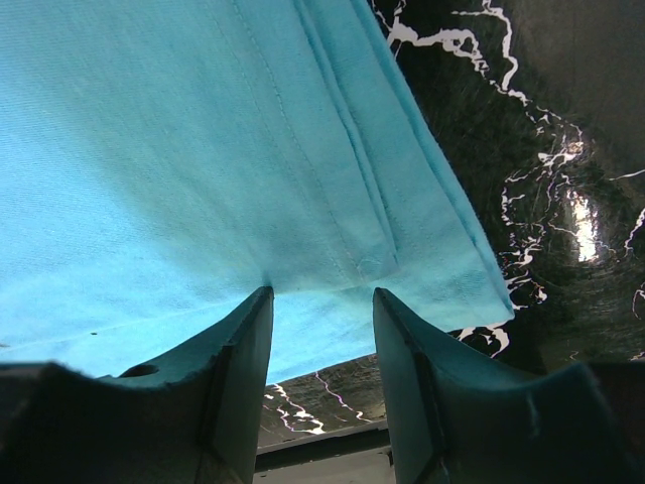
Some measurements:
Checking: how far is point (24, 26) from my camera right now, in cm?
That's 9.2 cm.
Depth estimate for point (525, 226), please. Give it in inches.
It's roughly 5.6 in from the lens.
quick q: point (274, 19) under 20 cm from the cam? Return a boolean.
true
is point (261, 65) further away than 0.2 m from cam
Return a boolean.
false
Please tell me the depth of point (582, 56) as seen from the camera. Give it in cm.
The camera is 10.2 cm from point (582, 56).
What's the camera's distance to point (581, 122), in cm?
11.5 cm from the camera.
